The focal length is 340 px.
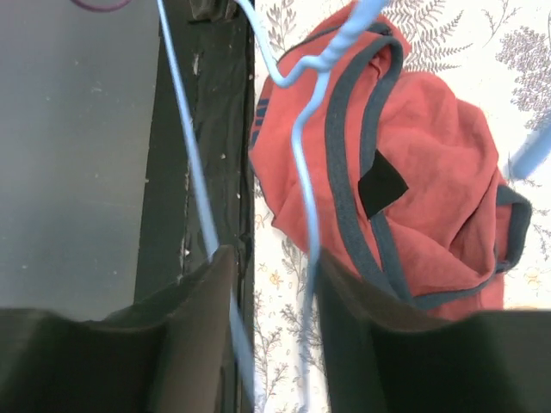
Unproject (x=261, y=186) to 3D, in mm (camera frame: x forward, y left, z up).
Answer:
(280, 12, 20)

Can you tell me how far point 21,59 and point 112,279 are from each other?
0.38m

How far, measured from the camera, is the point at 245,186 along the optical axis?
14.53 inches

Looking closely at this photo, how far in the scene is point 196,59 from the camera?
42.2cm

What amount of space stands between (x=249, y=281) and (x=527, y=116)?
0.31 m

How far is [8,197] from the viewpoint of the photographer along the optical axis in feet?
1.45

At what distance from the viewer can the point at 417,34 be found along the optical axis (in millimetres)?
359

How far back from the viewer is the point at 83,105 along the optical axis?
1.472 feet

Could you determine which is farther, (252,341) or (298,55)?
(252,341)

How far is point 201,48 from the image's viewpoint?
0.42 m

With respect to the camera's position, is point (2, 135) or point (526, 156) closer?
point (526, 156)

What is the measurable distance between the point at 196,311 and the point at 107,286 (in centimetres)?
34.6

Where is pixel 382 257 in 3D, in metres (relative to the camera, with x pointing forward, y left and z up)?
(0.243, -0.077, -0.034)

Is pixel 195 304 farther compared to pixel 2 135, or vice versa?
pixel 2 135

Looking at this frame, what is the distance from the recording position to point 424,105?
28.7cm

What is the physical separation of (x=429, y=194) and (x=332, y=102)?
0.11 m

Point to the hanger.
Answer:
(303, 163)

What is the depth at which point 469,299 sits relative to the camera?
0.775 ft
